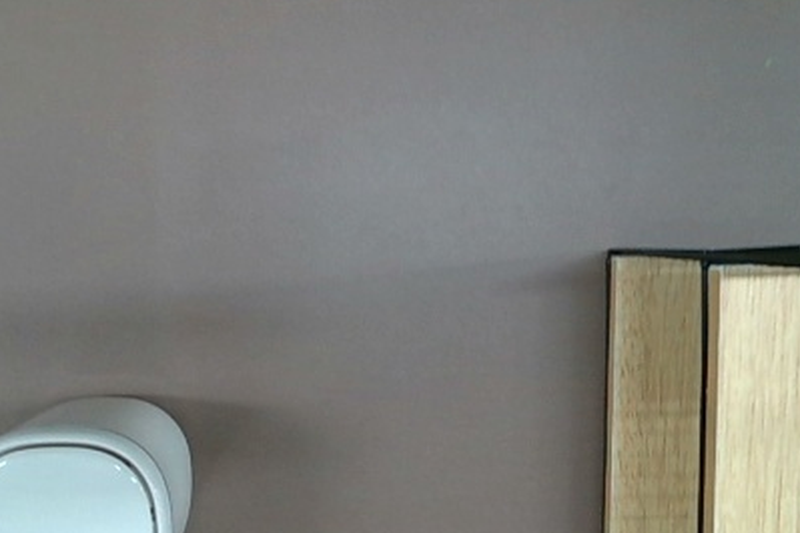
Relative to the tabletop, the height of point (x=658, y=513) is 2.4 cm.
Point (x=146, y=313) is 0.0 cm above the tabletop.
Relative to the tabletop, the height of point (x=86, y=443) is 13.8 cm.
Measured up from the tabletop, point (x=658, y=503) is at 2.4 cm.
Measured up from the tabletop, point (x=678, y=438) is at 2.5 cm.
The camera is 59.4 cm above the tabletop.
